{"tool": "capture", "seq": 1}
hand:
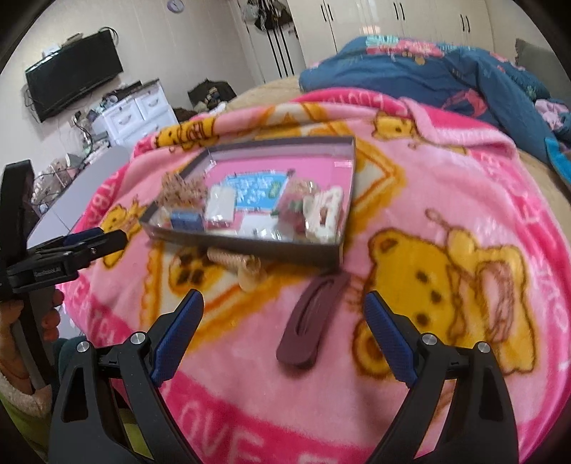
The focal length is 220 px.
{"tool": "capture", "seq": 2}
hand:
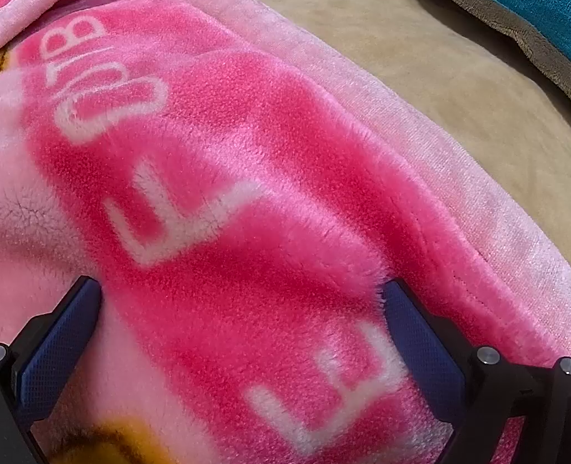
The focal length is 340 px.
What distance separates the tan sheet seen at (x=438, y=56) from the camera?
about 18.6 cm
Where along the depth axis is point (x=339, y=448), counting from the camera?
about 7.5 cm
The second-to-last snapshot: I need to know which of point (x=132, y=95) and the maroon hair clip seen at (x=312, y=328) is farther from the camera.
point (x=132, y=95)
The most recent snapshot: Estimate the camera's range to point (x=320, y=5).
about 20.3 cm
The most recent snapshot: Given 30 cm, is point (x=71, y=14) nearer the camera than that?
yes
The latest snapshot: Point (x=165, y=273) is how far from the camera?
about 9.2 cm
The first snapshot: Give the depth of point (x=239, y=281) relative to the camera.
about 21.1 cm
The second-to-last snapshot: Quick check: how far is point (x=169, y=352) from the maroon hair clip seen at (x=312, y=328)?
about 11.0 cm
